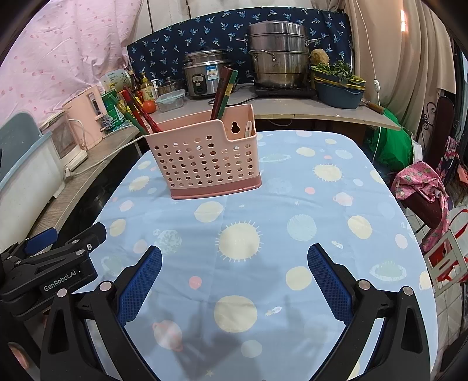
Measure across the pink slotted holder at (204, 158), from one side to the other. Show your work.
Actual span ≈ 16.0 cm
Edge pixels: (197, 112), (211, 196)
Span in pixels = √((211 - 197)² + (196 - 112)²) = 85 px
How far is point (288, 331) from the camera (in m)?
0.163
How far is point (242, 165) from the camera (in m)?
0.311
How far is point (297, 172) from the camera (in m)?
0.359
